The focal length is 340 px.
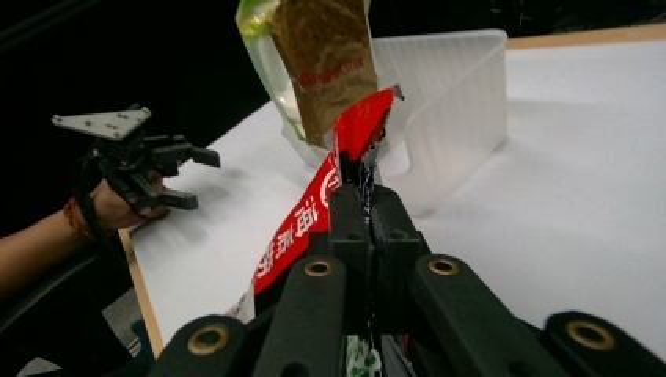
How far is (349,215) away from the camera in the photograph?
0.088m

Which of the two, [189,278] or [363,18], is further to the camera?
[189,278]

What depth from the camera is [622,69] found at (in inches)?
12.17

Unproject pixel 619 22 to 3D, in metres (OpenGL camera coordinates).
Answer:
(1.201, 0.692, -1.419)

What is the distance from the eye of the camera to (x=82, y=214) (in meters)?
0.451

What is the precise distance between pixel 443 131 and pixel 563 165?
9.7cm

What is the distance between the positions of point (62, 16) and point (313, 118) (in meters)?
1.113

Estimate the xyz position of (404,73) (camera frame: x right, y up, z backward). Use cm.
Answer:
(7.8, 12.5, -37.0)

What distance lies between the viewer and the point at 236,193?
0.448m

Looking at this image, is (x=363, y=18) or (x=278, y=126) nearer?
(x=363, y=18)

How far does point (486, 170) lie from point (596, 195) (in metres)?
0.079

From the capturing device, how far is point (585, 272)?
0.635 ft

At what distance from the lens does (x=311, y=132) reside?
33.5cm

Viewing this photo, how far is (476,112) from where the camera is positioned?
26.1cm

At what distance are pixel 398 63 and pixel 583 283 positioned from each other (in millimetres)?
274

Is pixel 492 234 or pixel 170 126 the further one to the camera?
pixel 170 126

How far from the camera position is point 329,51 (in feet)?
0.990

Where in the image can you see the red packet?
[349, 168]
